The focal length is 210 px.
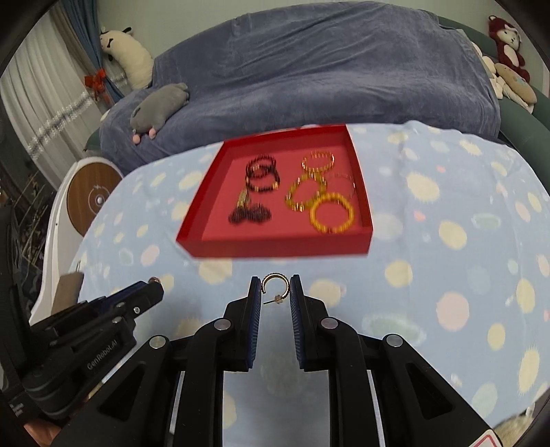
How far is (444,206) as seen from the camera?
24.0cm

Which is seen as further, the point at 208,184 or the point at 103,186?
the point at 103,186

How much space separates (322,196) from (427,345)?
0.236 metres

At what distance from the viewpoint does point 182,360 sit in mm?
64

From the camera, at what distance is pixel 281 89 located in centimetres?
79.8

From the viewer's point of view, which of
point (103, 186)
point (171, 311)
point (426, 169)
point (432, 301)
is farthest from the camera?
point (103, 186)

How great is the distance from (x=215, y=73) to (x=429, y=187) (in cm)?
137.4

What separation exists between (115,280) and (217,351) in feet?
1.255

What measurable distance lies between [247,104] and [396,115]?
636 mm

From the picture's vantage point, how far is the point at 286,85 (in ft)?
2.674

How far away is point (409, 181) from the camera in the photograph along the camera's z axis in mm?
281

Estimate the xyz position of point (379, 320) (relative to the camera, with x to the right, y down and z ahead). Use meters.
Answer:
(0.106, 0.091, 0.187)

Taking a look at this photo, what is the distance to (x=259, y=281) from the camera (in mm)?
119

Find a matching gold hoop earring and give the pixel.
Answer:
(275,283)

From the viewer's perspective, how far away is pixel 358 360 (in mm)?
57

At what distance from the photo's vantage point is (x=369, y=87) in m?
0.676

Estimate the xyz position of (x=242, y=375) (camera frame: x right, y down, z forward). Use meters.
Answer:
(-0.035, 0.151, 0.185)

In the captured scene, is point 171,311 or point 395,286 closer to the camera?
point 395,286
